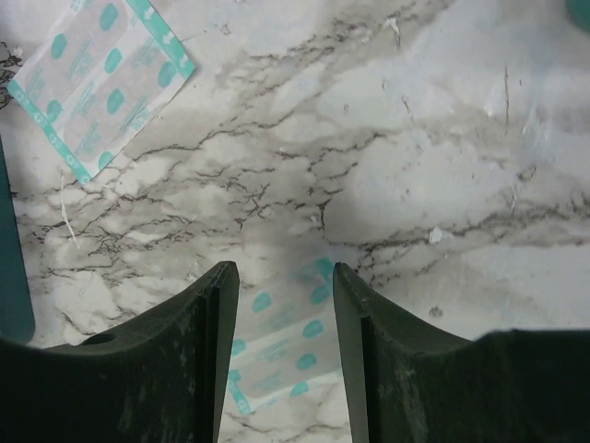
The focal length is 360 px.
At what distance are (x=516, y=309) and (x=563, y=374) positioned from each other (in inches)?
6.10

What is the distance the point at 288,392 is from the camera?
0.196 m

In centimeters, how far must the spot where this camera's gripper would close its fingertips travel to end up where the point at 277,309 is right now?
4.5

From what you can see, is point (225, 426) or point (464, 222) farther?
point (225, 426)

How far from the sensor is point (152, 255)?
19.4cm

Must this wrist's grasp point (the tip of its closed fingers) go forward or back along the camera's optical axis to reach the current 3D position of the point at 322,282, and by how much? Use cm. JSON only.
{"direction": "forward", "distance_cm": 2.9}

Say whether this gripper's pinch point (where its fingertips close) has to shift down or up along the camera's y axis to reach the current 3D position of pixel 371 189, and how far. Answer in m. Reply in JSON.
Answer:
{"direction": "up", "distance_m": 0.035}

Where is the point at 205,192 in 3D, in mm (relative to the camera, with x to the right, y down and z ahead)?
(-46, -16, 180)

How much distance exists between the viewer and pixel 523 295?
0.528 ft

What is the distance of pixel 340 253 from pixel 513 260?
7.7 cm

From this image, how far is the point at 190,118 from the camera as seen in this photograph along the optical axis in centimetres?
17.3

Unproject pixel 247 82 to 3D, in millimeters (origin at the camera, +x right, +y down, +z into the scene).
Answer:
(-23, -64, 164)

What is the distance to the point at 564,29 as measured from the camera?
13.6cm

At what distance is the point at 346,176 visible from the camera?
0.540ft

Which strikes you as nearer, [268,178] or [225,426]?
[268,178]

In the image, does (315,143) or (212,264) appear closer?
(315,143)

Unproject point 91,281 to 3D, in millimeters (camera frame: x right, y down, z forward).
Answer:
(-118, 33, 206)

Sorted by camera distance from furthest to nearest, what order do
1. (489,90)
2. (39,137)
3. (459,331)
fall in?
(39,137) > (459,331) > (489,90)

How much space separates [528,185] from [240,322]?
151 mm

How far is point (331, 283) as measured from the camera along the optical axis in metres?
0.177

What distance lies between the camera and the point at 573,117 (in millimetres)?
142

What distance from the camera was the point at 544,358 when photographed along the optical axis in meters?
0.032

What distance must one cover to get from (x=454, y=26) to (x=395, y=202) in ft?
0.245

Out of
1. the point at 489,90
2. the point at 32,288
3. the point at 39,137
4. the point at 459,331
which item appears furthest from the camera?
the point at 32,288

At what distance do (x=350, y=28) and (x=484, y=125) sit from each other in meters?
0.069

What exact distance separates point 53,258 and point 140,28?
0.449 feet

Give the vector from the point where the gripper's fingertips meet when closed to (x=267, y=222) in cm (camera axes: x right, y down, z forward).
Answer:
(-0.9, -2.0, 2.8)
